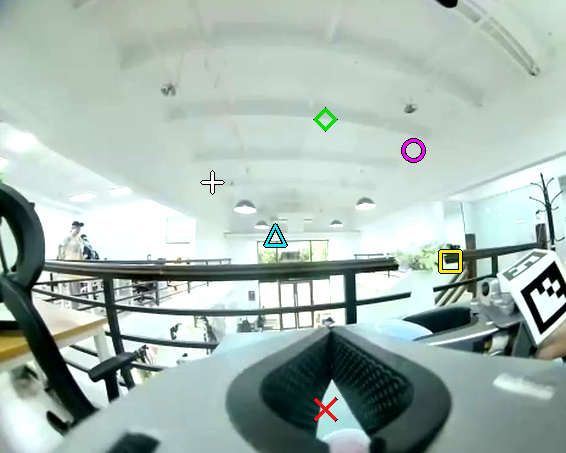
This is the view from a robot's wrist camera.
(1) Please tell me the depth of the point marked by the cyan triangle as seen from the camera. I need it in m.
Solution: 6.70
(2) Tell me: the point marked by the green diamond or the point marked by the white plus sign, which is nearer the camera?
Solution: point marked by the green diamond
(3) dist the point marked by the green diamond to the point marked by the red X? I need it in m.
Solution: 3.97
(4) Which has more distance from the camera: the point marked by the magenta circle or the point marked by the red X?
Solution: point marked by the magenta circle
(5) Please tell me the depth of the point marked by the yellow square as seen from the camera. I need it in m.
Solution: 0.89
